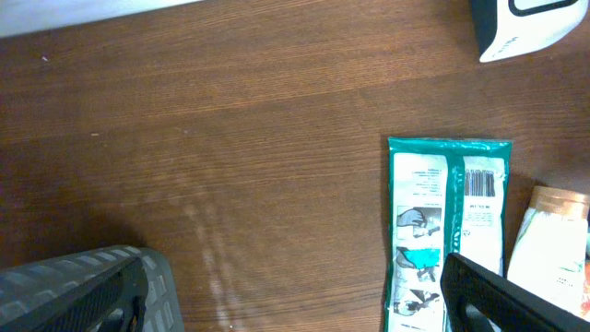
### If I push the green packet at column 447, row 173 from its left side, will it move toward the centre or away from the centre of the photo?
(A) toward the centre
(B) away from the centre
B

### Is it wrong to say that the bottle at column 546, row 268 sits left of the green packet at column 447, row 173 from the camera's point of view?
(A) no
(B) yes
B

### If I flick the barcode at column 477, row 178 sideways toward whichever left-or-right border of the image is farthest, does it go right or left?
(A) left
(B) right
A

### As the camera sees it, are both 'the gripper isn't right of the barcode at column 477, row 178' and 'the barcode at column 477, row 178 isn't left of the gripper' true?
(A) no
(B) yes
B

### Relative to the bottle at column 546, row 268, is steering to the left a move toward or away from it?
(A) toward
(B) away from
B

